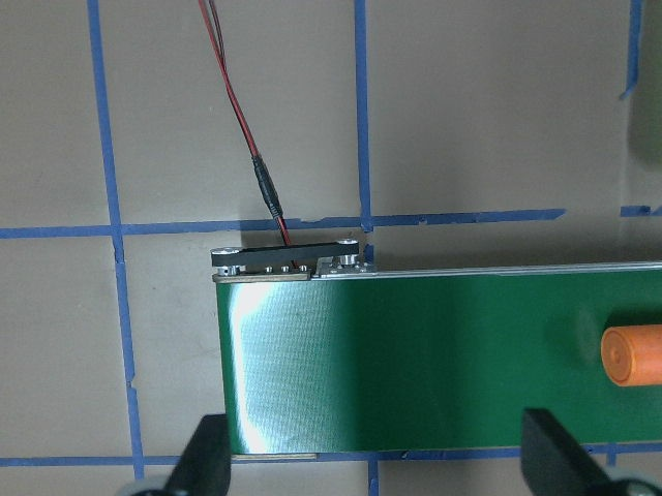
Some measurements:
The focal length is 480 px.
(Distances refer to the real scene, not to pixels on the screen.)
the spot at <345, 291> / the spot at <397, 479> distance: 23.3 centimetres
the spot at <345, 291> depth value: 39.1 centimetres
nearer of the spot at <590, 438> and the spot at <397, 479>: the spot at <590, 438>
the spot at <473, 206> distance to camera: 45.1 centimetres
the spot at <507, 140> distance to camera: 44.1 centimetres
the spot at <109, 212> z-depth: 45.8 centimetres
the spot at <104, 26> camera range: 43.4 centimetres
